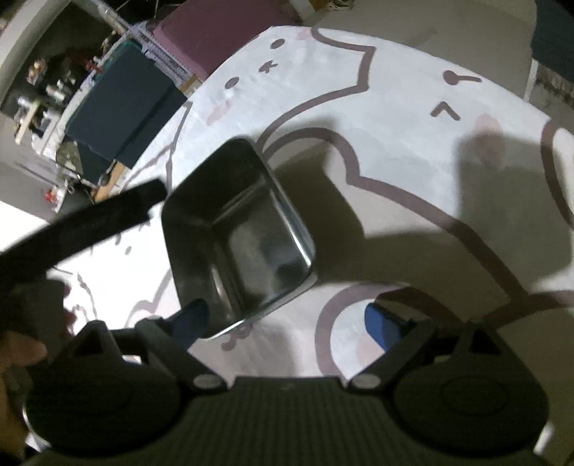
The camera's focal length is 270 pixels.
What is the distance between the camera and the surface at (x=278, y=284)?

0.205 metres

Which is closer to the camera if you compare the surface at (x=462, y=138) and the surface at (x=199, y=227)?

the surface at (x=462, y=138)

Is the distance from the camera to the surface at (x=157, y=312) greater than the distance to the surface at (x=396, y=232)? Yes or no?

yes

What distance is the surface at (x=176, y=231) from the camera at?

0.207 metres

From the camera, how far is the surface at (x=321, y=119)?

0.229 metres

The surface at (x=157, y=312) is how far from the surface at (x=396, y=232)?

0.250 metres

